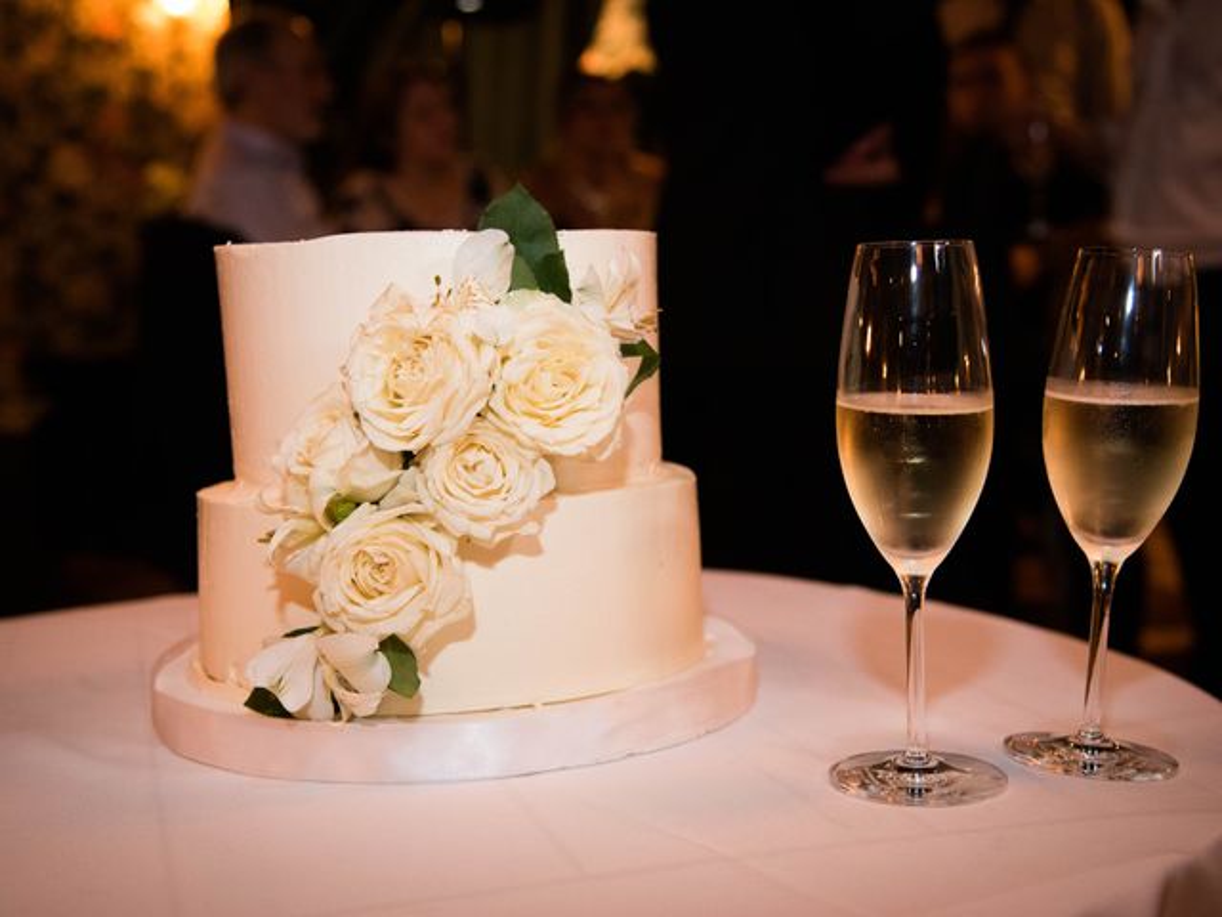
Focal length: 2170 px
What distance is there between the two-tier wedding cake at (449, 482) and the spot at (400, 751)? ~11.7 cm
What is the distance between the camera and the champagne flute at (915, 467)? ~88.0 cm
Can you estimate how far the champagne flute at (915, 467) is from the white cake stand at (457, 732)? ~21.9 cm
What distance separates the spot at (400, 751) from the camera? ~90.4 cm
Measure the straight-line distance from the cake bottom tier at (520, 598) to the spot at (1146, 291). ~29.4 cm
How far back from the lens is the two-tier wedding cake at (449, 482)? ~87.9 cm
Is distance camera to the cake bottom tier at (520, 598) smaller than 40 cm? no
